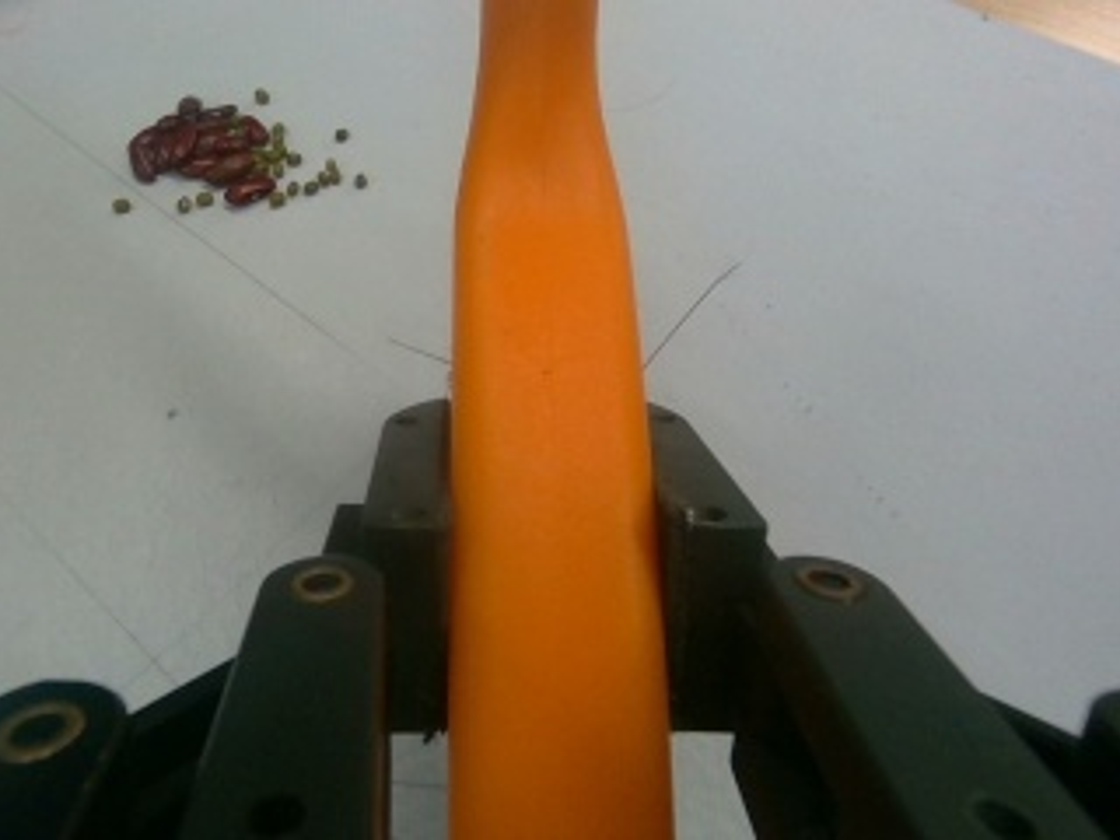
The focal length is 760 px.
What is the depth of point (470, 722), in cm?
7.5
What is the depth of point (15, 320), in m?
0.22
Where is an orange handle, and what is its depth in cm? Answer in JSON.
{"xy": [558, 610], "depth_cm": 7.8}
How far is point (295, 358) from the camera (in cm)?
21.8
